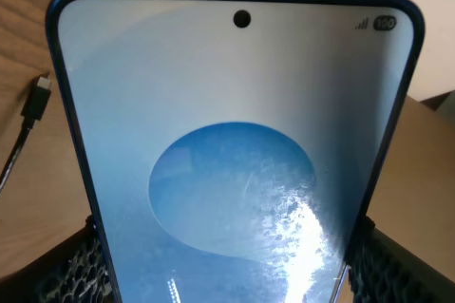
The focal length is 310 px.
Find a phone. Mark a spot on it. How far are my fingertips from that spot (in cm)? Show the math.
Where the fingertips would meet: pixel (229, 241), depth ≈ 9.5 cm
Phone: pixel (233, 85), depth ≈ 6.7 cm
Ahead = object depth − fingertip depth = 6.7 − 9.5 = -2.8 cm
Right of the fingertips ≈ 0.1 cm
Down from the fingertips ≈ -4.4 cm
Straight-line distance = √(ahead² + right² + down²) = √((-2.8)² + 0.1² + (-4.4)²) = 5.2 cm
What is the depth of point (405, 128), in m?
0.917
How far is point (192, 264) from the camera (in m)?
0.090
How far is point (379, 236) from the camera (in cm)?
8.1
